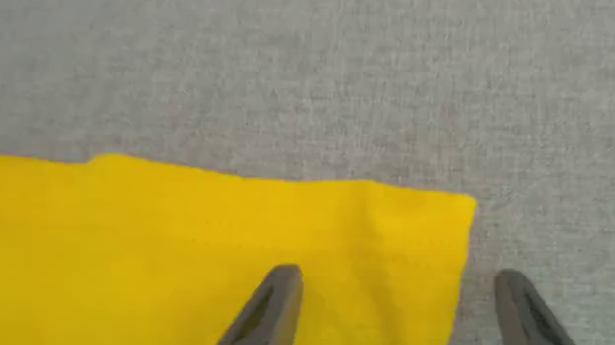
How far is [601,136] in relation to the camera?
11.6 centimetres

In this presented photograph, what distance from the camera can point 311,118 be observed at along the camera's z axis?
13.0 centimetres

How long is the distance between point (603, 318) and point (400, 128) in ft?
0.230

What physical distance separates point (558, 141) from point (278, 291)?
0.079m

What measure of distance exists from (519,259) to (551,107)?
0.041 meters

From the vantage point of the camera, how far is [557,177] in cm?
11.6

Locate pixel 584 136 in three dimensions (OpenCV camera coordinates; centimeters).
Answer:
(7.1, -1.0, 11.7)

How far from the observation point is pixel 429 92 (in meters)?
0.128

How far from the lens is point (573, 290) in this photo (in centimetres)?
11.1

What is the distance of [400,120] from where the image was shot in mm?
127

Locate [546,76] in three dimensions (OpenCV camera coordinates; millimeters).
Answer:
(63, -26, 124)

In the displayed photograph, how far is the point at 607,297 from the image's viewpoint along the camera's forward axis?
0.108 metres

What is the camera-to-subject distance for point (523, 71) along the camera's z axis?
0.126 m

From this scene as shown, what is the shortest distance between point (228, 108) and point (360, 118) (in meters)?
0.036

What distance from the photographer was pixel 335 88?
0.437ft

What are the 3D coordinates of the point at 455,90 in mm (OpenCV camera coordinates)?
(39, -22, 127)
